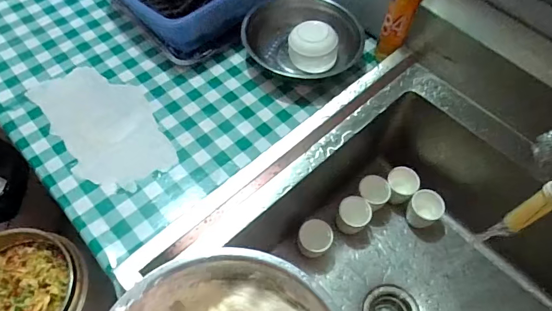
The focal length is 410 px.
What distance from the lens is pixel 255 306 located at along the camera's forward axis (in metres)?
0.49

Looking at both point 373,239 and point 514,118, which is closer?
point 514,118

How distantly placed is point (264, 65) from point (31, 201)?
0.83 metres

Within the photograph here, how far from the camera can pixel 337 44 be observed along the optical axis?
0.84m

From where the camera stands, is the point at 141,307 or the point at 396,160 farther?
the point at 396,160

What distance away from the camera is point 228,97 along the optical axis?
2.636 feet

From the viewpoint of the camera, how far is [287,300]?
498mm

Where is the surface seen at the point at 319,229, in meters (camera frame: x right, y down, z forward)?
(0.086, 0.146, 0.798)

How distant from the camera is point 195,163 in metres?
0.71

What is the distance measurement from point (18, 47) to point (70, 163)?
33.6 cm

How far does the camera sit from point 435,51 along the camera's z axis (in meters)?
0.79

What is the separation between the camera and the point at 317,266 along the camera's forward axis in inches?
33.11

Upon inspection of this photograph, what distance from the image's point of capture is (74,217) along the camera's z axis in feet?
2.12

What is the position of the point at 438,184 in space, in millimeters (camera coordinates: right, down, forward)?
(362, 65, 909)

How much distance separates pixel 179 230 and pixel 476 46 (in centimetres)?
60.5

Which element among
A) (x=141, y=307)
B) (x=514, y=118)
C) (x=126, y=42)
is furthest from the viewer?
(x=126, y=42)

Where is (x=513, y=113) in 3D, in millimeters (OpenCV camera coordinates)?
(411, -73, 704)

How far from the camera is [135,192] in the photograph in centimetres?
67.6

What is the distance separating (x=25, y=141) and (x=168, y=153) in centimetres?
25.7

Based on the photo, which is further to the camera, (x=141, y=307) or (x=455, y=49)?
(x=455, y=49)

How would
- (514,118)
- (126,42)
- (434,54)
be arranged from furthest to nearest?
(126,42) > (434,54) > (514,118)

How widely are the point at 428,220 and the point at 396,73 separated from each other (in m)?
0.32

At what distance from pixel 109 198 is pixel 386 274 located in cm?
56.5
